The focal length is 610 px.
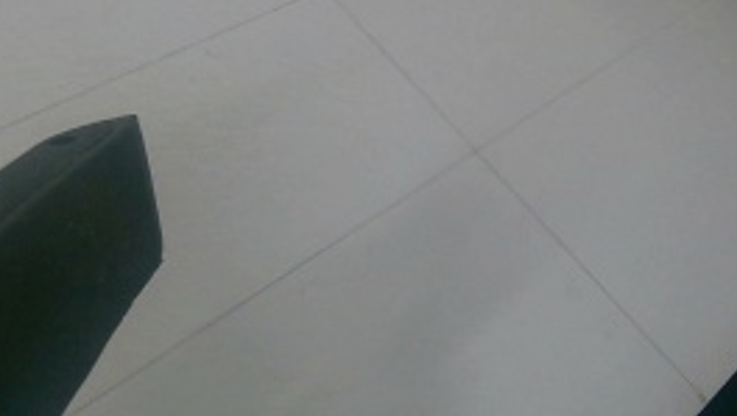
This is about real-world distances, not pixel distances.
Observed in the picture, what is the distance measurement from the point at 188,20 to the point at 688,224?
195mm

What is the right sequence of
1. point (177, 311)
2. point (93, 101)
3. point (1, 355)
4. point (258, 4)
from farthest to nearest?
point (258, 4)
point (93, 101)
point (177, 311)
point (1, 355)

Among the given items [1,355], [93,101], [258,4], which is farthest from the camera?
[258,4]

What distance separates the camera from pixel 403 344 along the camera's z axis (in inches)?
6.97

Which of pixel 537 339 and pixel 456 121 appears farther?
pixel 456 121

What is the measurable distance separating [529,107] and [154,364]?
15.1cm

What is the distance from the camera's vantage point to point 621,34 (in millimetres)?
243

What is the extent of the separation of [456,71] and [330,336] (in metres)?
0.111

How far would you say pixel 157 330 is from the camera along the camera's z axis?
173 millimetres

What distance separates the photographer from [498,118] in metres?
0.218

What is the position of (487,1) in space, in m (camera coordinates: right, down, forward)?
(0.049, -0.086, 0.245)

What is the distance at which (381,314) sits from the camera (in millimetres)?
180

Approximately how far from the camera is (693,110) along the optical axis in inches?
8.98

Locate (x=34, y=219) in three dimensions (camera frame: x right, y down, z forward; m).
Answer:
(-0.036, 0.001, 0.068)

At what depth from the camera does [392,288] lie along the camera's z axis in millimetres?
184

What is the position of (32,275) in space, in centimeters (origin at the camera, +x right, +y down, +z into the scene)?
(-3.6, 0.7, 6.8)

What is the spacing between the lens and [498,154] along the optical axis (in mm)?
210

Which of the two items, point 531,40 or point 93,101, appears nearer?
point 93,101

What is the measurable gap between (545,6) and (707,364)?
0.151 meters

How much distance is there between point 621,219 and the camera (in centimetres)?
20.2

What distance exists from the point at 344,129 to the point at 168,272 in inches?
2.88

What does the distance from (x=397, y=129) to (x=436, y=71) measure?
3.2 centimetres

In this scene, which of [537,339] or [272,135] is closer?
[537,339]
